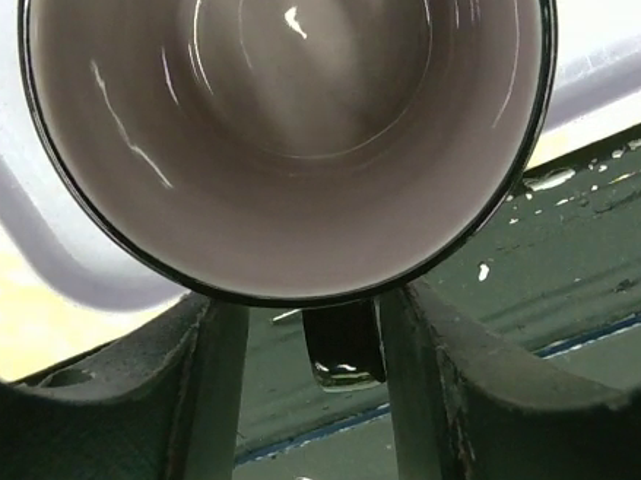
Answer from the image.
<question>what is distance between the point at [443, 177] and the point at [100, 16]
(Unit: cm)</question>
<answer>7.5</answer>
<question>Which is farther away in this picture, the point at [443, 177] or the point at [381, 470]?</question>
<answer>point at [381, 470]</answer>
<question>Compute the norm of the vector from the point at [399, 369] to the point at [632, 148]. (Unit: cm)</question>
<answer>12.5</answer>
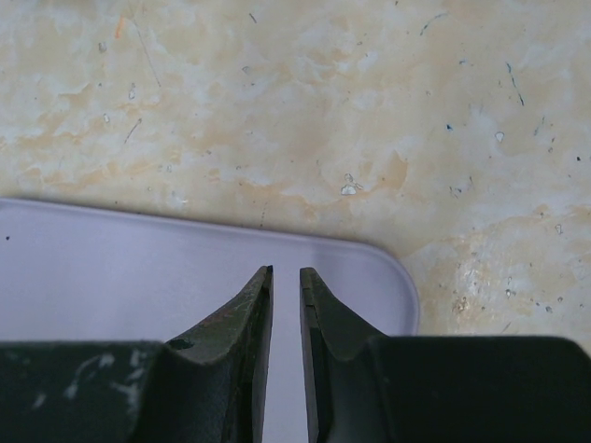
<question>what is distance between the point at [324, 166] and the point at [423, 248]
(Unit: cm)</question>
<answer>7.2</answer>
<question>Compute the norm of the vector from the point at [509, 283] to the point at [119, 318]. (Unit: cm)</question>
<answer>23.5</answer>
